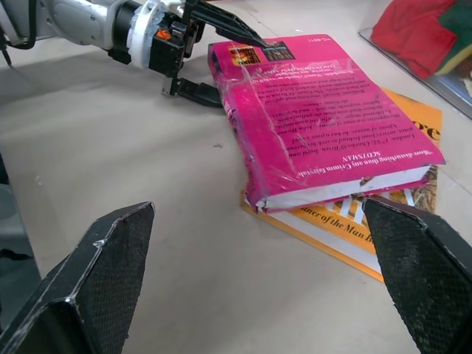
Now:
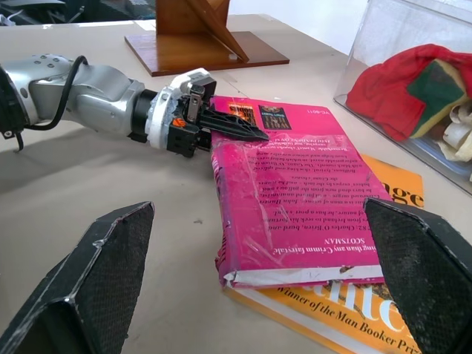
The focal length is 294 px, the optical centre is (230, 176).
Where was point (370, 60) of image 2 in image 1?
out of view
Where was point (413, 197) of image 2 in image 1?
[430, 130]
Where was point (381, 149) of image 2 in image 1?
[403, 85]
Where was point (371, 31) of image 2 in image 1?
out of view
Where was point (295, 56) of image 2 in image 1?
out of view
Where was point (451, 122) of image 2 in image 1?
out of view
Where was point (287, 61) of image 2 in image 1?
out of view
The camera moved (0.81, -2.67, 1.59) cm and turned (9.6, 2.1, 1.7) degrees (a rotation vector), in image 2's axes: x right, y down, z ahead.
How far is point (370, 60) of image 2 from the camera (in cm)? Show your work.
In image 1: out of view, so can't triangulate
Depth by eye ≈ 45.6 cm
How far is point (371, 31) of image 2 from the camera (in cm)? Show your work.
In image 1: out of view, so can't triangulate
Depth by eye ≈ 44.3 cm
